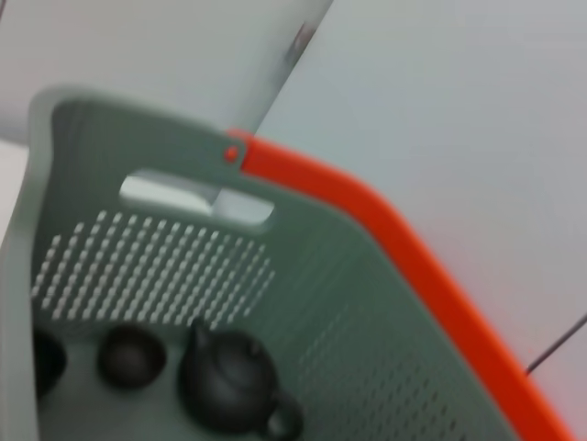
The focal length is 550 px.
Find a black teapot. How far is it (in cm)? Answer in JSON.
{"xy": [231, 392], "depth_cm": 38.0}
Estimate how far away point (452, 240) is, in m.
0.400
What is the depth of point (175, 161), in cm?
32.2
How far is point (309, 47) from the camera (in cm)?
57.9
